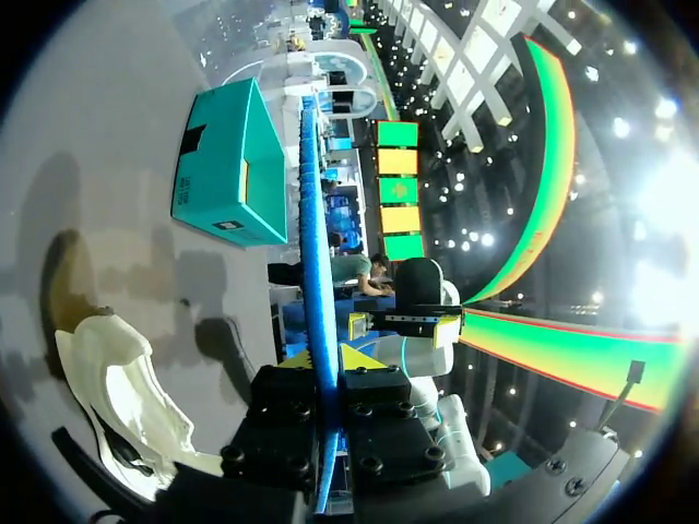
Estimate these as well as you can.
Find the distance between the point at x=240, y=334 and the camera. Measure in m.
roughly 0.58 m
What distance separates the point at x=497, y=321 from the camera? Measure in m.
roughly 3.98 m
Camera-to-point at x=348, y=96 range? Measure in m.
roughly 5.21 m
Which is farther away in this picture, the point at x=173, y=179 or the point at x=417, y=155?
the point at x=417, y=155
